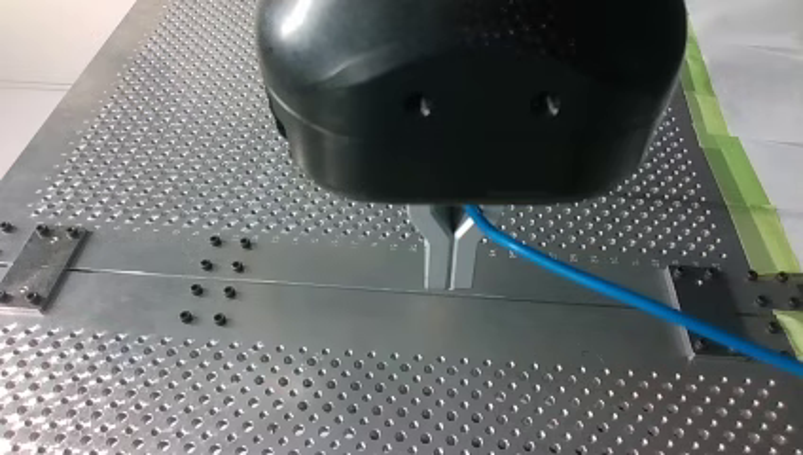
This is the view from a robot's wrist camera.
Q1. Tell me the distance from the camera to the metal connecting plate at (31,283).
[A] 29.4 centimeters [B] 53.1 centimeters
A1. B

